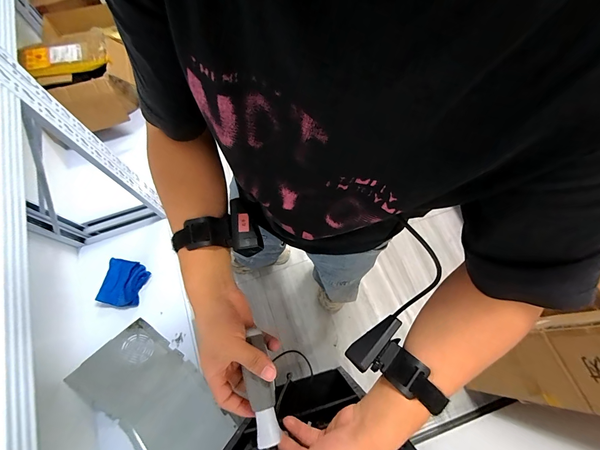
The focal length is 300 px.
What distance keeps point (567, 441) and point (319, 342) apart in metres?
0.781

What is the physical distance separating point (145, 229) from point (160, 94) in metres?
1.152

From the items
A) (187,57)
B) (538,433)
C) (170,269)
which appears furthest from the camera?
(170,269)

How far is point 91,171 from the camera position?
153.2cm

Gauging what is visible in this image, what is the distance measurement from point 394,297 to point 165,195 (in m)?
1.171

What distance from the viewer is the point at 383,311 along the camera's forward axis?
4.247 feet

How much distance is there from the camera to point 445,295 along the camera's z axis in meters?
0.318

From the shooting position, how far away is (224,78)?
23.8 cm

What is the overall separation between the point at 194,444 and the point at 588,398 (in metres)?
1.221

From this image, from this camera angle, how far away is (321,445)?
27.9 cm

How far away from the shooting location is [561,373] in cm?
73.3

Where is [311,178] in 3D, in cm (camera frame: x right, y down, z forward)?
(1.1, -4.5, 29.0)

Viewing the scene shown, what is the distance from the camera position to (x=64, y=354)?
1035mm

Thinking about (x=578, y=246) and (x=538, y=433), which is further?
(x=538, y=433)

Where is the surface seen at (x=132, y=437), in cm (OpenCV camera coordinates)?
(-59.3, 75.2, 105.7)

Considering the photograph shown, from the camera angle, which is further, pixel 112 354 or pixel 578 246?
pixel 112 354

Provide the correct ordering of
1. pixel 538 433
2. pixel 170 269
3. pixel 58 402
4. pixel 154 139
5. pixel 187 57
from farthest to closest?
pixel 170 269 > pixel 58 402 > pixel 538 433 > pixel 154 139 > pixel 187 57

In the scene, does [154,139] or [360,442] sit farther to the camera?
[154,139]

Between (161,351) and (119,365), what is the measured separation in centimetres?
13.0

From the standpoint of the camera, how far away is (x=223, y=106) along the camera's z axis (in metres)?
0.255

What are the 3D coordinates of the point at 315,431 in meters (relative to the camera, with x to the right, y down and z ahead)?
(0.017, 0.229, 0.331)

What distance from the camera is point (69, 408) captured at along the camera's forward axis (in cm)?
101.0
